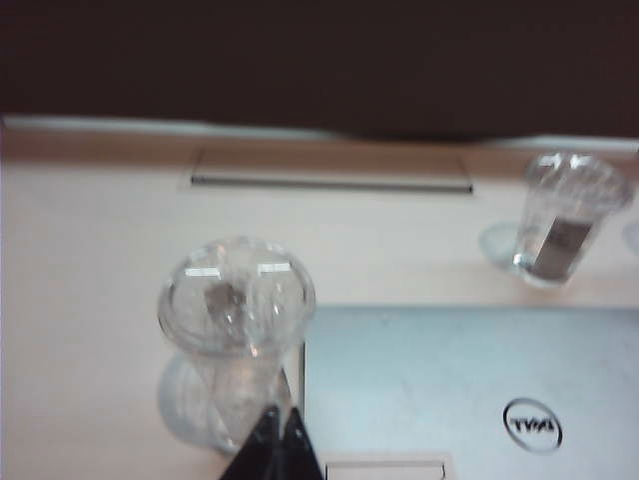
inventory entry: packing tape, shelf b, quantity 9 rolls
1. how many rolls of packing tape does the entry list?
it lists 9 rolls of packing tape.
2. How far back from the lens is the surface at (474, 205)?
58.3 cm.
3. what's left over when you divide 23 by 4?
the remainder is 3.
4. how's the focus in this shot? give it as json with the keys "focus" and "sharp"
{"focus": "blurry", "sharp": false}
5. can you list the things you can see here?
there are two clear cup-like vessels, a grey dell laptop, a pale surface and a dark pointed tip at the bottom edge.
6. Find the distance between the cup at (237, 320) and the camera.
25.9 cm.
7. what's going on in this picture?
a blurry view from a gripper camera shows clear glass or plastic vessels on a pale surface around a closed laptop, with a dark area across the top.
